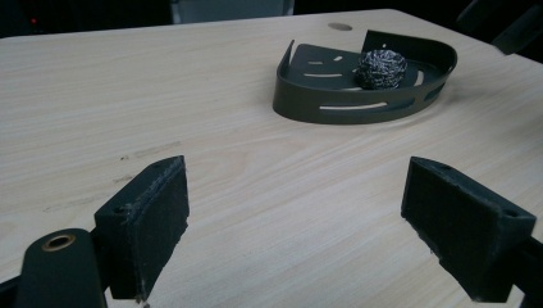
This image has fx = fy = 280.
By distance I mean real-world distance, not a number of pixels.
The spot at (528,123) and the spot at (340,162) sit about 10 in from each other.
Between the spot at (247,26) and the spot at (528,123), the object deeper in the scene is the spot at (247,26).
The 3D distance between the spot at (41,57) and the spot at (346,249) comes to 17 in.
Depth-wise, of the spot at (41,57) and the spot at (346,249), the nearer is the spot at (346,249).
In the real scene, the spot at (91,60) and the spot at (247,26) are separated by 10 in, point to point.
